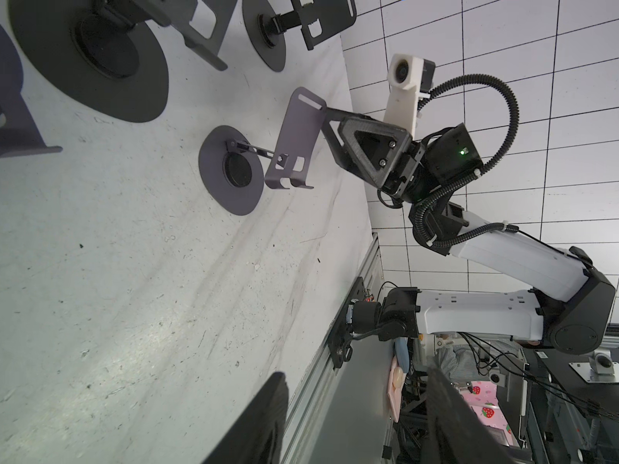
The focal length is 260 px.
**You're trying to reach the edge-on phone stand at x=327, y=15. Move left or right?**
Hmm, left.

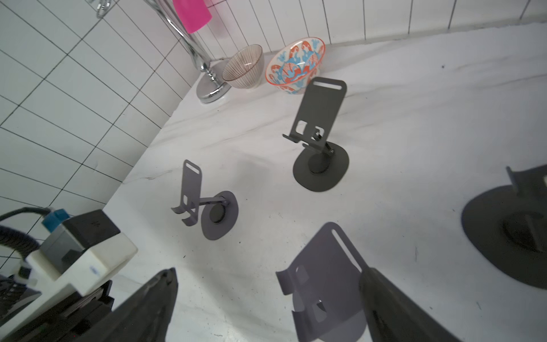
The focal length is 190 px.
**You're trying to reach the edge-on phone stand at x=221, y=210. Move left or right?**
Hmm, left.

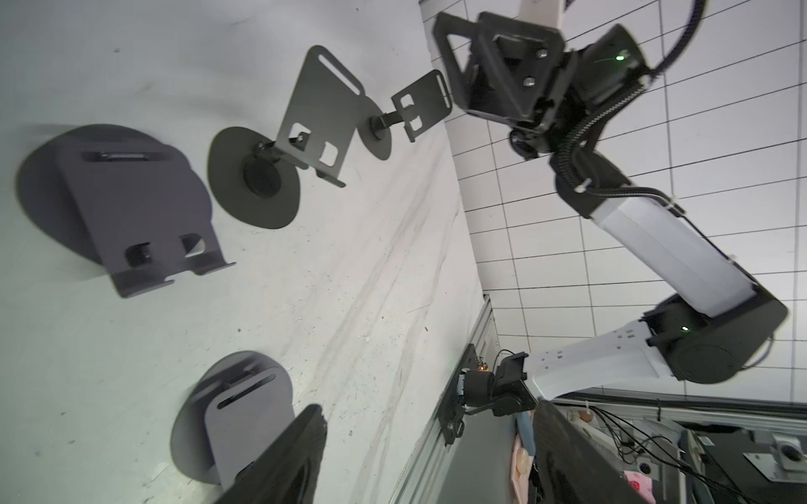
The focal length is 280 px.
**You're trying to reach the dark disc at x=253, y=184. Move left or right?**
Hmm, left.

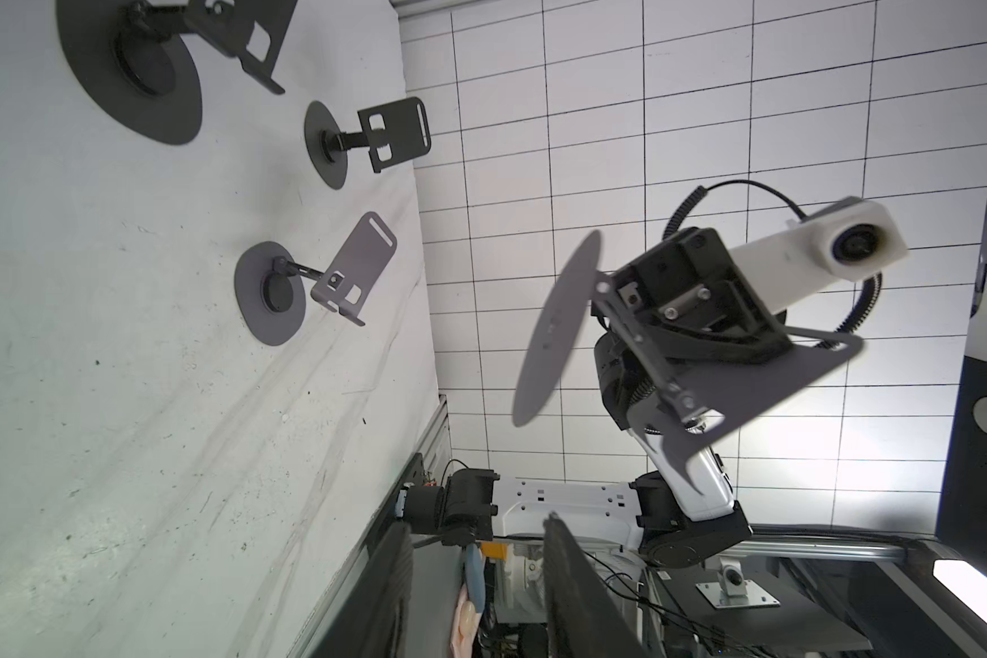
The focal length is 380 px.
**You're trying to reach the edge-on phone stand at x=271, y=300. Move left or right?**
Hmm, left.

